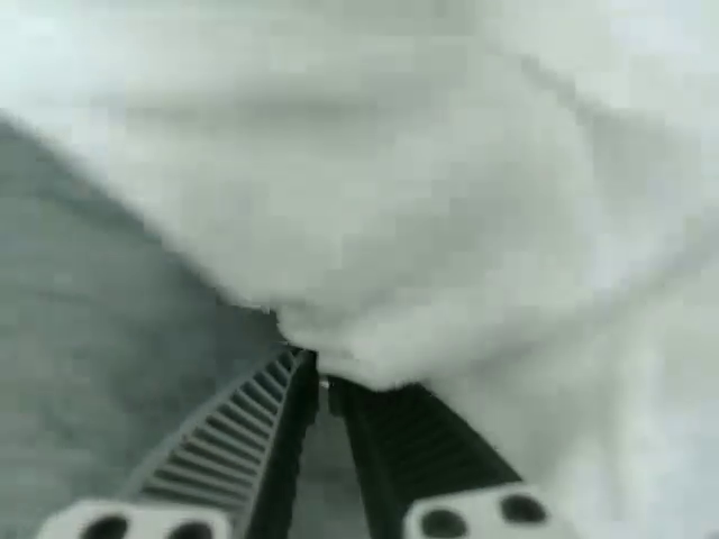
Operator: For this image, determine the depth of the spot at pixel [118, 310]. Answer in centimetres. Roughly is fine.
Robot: 13 centimetres
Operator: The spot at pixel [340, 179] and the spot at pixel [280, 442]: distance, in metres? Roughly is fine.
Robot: 0.07 metres
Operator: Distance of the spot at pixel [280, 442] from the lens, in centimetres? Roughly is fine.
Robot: 11 centimetres
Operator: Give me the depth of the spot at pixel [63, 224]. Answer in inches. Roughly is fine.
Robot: 5 inches
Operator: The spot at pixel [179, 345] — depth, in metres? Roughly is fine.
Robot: 0.13 metres
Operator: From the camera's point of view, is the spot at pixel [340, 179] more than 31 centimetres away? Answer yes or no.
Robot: No
